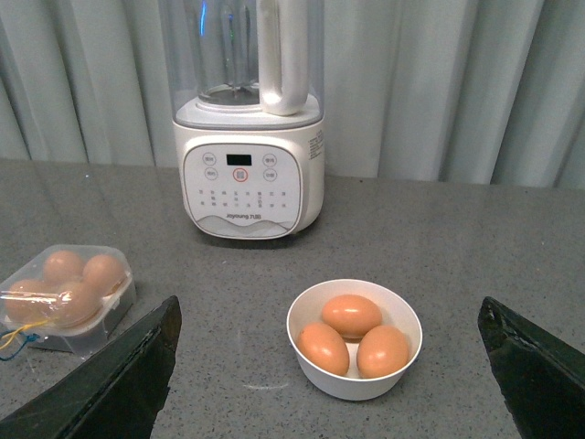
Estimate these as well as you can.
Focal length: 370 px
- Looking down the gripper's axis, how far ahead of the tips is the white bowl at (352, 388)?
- around 110 mm
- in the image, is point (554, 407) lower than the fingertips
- yes
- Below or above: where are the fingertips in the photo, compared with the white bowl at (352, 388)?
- above
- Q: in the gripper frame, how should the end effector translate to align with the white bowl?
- right: 39 mm, then down: 189 mm
